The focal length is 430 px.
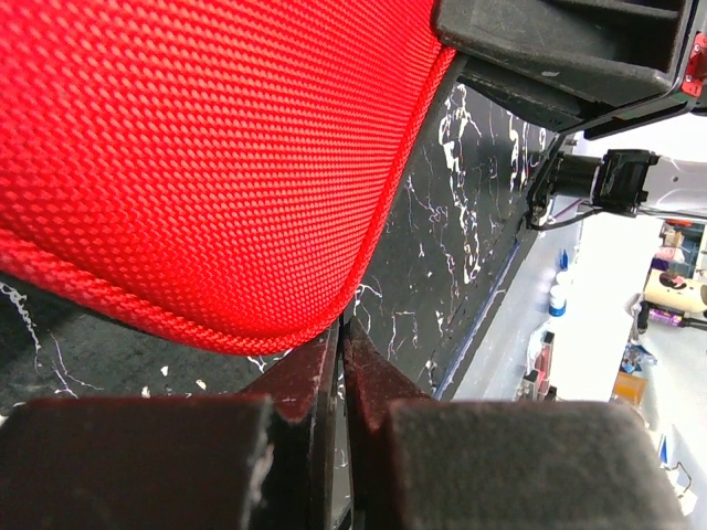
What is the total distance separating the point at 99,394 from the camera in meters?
0.168

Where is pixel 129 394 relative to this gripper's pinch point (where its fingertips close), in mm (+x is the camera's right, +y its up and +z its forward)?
(-88, -34, 29)

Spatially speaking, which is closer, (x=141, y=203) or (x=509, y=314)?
(x=141, y=203)

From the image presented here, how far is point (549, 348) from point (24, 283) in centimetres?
111.5

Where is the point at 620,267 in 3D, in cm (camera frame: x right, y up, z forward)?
(164.0, 0.3, 256.5)

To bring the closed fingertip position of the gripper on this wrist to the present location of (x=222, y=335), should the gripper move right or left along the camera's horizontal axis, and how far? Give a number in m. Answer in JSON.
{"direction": "left", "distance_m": 0.024}

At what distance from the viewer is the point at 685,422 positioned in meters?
2.339

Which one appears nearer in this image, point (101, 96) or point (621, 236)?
point (101, 96)

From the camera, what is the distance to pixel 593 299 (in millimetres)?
2427

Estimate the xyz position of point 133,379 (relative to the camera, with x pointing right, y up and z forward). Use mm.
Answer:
(-88, -46, 178)

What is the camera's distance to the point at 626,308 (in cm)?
250.9

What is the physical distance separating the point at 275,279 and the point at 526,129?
1.658ft

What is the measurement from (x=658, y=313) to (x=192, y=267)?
336.9cm

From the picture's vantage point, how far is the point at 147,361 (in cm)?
18.1

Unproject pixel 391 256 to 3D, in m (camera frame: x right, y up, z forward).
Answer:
(0.034, 0.009, 0.327)

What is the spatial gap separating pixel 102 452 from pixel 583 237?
1.270m

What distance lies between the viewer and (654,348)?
8.665 feet

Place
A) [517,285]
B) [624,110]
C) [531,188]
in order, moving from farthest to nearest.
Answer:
[517,285] > [531,188] > [624,110]

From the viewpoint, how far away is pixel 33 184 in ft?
0.199

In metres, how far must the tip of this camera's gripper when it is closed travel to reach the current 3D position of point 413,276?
0.225

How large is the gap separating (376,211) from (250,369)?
0.142 m

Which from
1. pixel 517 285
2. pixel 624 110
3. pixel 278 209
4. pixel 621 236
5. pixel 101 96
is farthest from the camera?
pixel 621 236

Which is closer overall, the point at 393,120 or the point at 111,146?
the point at 111,146

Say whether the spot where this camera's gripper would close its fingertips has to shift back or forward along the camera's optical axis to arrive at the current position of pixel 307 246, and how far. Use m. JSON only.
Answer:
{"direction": "back", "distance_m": 0.044}

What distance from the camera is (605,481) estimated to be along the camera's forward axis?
1.18 inches

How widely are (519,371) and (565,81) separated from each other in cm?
83.1

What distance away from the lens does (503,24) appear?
143 millimetres
